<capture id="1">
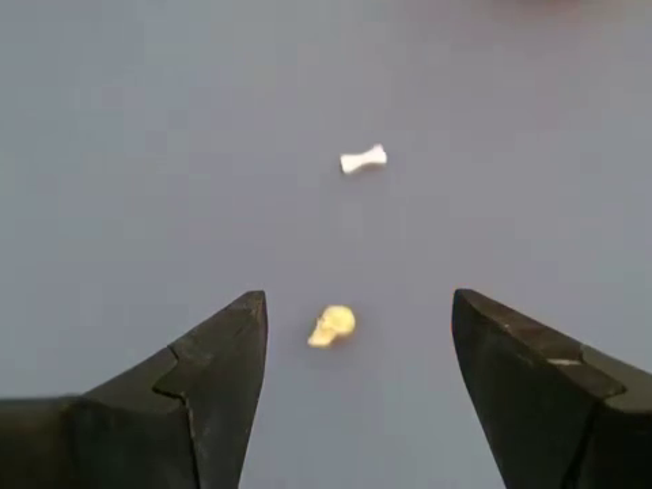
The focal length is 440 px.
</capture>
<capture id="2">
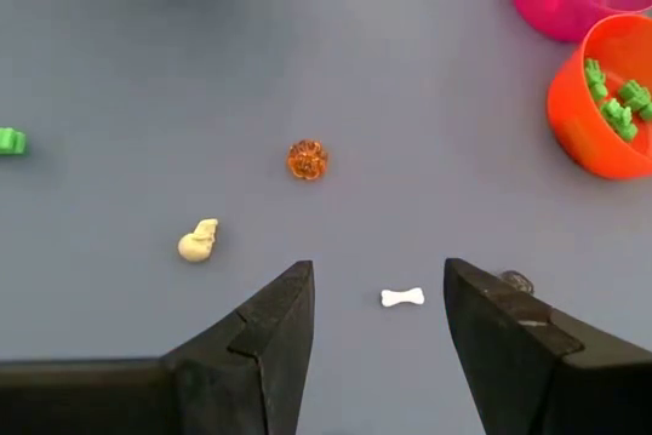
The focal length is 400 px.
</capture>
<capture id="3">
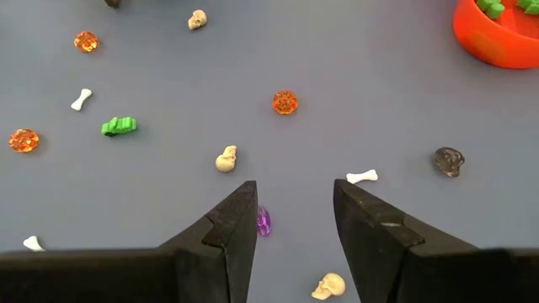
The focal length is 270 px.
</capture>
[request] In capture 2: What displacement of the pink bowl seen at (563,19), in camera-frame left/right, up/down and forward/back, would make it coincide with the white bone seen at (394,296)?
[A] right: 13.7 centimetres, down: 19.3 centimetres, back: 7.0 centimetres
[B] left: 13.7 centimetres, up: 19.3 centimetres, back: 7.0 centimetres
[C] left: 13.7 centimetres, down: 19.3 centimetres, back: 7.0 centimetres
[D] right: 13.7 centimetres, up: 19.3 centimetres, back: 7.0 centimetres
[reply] [C]
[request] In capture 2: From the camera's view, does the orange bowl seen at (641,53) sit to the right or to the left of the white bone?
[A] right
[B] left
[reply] [A]
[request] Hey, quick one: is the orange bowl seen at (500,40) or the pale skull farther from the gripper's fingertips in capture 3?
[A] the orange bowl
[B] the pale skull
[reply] [A]
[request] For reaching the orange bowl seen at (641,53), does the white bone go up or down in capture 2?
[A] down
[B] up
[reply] [B]
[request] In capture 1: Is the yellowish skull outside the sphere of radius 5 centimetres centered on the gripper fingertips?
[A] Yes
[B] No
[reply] [A]
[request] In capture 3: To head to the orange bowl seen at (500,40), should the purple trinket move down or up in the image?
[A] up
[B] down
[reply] [A]
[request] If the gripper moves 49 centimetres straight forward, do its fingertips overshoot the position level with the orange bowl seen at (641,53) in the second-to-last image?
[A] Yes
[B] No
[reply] [A]
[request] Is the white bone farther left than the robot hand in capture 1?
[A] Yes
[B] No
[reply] [B]
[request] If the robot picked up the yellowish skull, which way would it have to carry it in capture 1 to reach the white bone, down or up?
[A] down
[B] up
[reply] [B]
